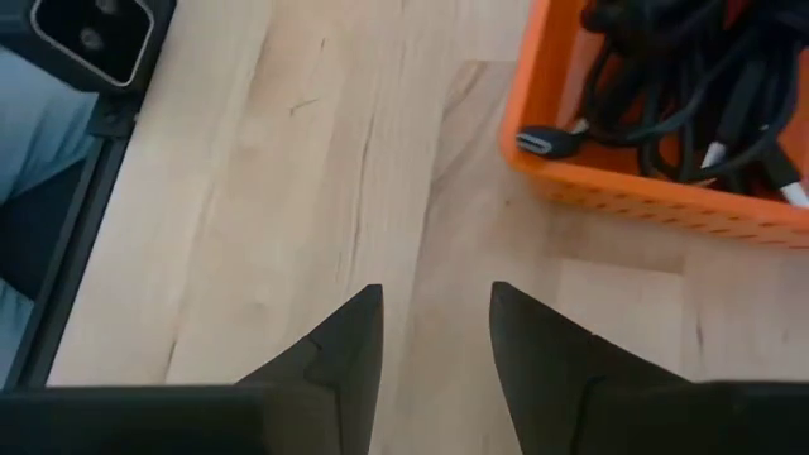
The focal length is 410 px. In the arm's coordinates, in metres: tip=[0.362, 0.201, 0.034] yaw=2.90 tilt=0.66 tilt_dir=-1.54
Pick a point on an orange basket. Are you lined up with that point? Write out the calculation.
Orange basket: at (633, 190)
Spot straight below the gripper: (453, 312)
Gap right in the picture ≈ 0.047 m
Gap up in the picture ≈ 0.023 m
Picture right, in the arm's axes = (cos(yaw), sin(yaw)) = (cos(2.90), sin(2.90)) = (-0.971, 0.239)
Picture up, in the arm's axes = (-sin(yaw), cos(yaw)) = (-0.239, -0.971)
Move = gap right × picture right + gap up × picture up = 0.047 × (-0.971, 0.239) + 0.023 × (-0.239, -0.971) = (-0.051, -0.011) m
Target = tip + move = (0.362, 0.201) + (-0.051, -0.011) = (0.311, 0.190) m
Distance to move = √((-0.051)² + (-0.011)²) = 0.052 m
Lined up (within 0.02 m)? 0.052 ≥ 0.02, so no
